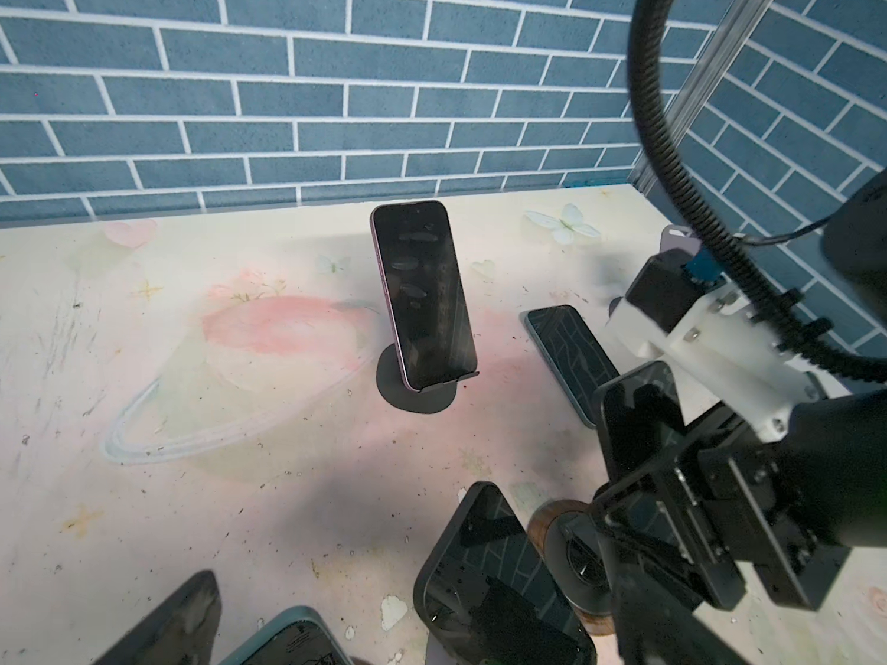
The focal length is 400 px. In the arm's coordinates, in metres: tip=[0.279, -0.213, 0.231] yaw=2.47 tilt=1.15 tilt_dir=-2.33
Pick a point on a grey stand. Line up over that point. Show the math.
Grey stand: pixel (421, 402)
Going straight down, the gripper lands at: (346, 659)
Offset right in the image ≈ 0.056 m
Offset up in the image ≈ 0.190 m
Image right, in the arm's axes = (cos(yaw), sin(yaw)) = (cos(2.47), sin(2.47)) = (-0.783, 0.622)
Image up, in the arm's axes = (-sin(yaw), cos(yaw)) = (-0.622, -0.783)
Move = offset right · image right + offset up · image up = 0.056 · (-0.783, 0.622) + 0.190 · (-0.622, -0.783) = (-0.162, -0.114) m
New position = tip + move = (0.279, -0.213) + (-0.162, -0.114) = (0.117, -0.327) m
Length of the move = √((-0.162)² + (-0.114)²) = 0.198 m
Lined up before moving (within 0.02 m)? 0.198 ≥ 0.02, so no
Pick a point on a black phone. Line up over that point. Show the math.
Black phone: pixel (492, 606)
Going straight down, the gripper lands at: (346, 659)
Offset right in the image ≈ 0.063 m
Offset up in the image ≈ 0.013 m
Image right, in the arm's axes = (cos(yaw), sin(yaw)) = (cos(2.47), sin(2.47)) = (-0.783, 0.622)
Image up, in the arm's axes = (-sin(yaw), cos(yaw)) = (-0.622, -0.783)
Move = offset right · image right + offset up · image up = 0.063 · (-0.783, 0.622) + 0.013 · (-0.622, -0.783) = (-0.057, 0.029) m
New position = tip + move = (0.279, -0.213) + (-0.057, 0.029) = (0.222, -0.184) m
Length of the move = √((-0.057)² + 0.029²) = 0.064 m
Lined up before moving (within 0.02 m)? 0.064 ≥ 0.02, so no
